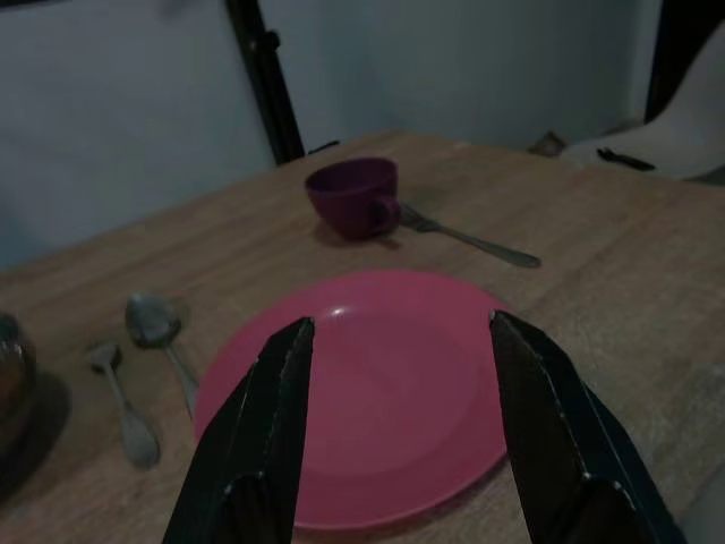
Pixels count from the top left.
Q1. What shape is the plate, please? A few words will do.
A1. Round

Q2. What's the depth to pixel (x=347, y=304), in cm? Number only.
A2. 37.0

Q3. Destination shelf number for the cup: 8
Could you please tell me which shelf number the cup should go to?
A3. Shelf 8

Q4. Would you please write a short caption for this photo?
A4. Pink plate, purple cup and cutlery on a table

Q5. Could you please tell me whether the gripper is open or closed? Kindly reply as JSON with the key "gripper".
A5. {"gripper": "open"}

